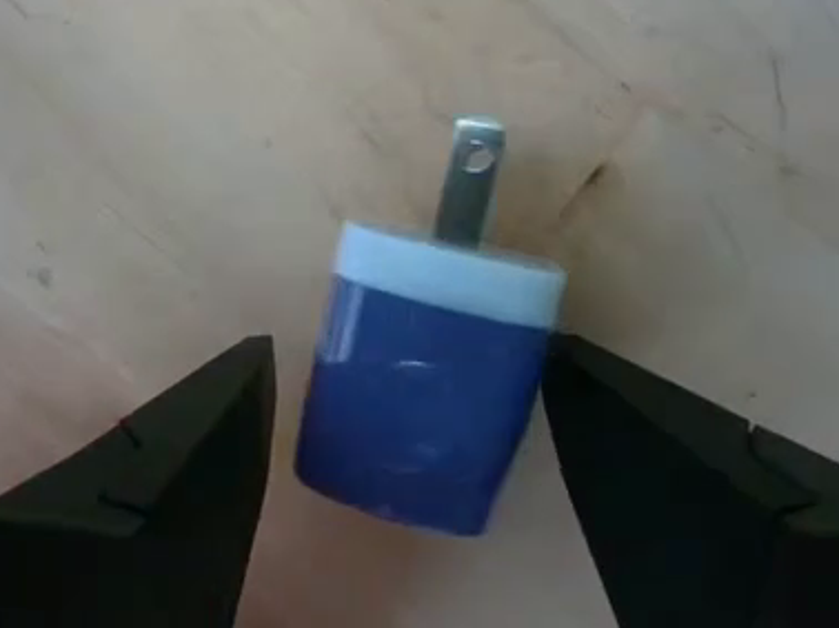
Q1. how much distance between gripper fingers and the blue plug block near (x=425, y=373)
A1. 0.8 in from the fingertips.

